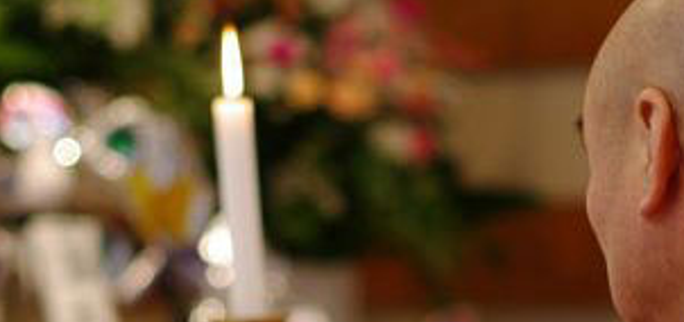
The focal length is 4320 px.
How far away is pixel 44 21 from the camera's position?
5314mm

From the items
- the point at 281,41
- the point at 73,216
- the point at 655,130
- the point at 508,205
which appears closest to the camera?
the point at 655,130

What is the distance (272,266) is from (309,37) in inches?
13.4

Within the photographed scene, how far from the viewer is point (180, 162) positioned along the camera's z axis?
5.21 meters

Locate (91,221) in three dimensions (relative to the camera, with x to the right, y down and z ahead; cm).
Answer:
(-29, 7, 502)

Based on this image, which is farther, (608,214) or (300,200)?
(300,200)

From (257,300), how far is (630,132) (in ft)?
1.21

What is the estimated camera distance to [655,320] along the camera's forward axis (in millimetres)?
2473

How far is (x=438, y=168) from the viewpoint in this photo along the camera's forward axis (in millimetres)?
6897

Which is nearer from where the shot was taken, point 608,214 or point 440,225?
point 608,214

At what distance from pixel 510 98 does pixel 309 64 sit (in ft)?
7.02

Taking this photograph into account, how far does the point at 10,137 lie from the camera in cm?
520

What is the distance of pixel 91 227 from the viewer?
4889 mm

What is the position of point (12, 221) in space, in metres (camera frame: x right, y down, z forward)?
(-0.38, 0.07, 5.01)

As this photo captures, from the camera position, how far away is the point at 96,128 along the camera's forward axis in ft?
16.9

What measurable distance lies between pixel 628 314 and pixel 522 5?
222 inches

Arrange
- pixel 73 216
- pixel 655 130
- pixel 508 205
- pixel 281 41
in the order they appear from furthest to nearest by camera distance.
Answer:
pixel 508 205 > pixel 281 41 > pixel 73 216 > pixel 655 130

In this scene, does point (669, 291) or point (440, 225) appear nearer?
point (669, 291)

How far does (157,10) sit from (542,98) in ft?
8.19

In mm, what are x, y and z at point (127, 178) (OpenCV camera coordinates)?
(-254, 20, 5123)

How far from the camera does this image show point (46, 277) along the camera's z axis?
4.72 m

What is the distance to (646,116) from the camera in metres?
2.38

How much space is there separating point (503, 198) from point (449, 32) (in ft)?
3.21
